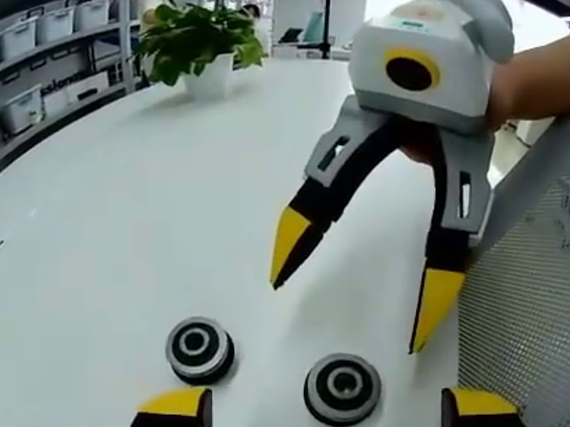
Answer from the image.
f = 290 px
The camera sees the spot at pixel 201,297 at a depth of 21.6 centimeters.
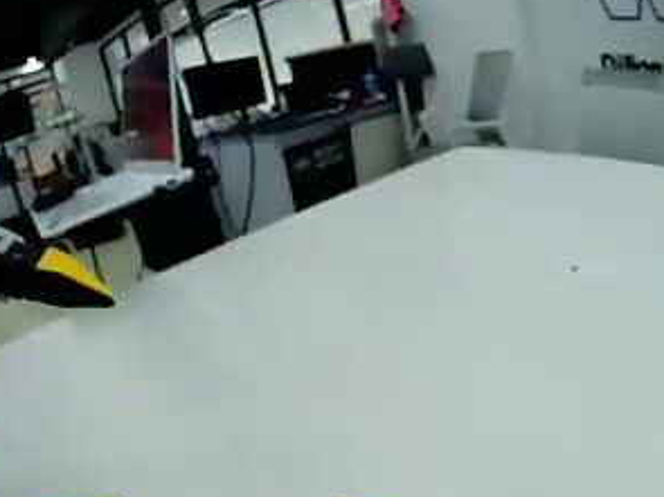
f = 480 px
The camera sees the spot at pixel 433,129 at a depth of 248.0 centimeters.
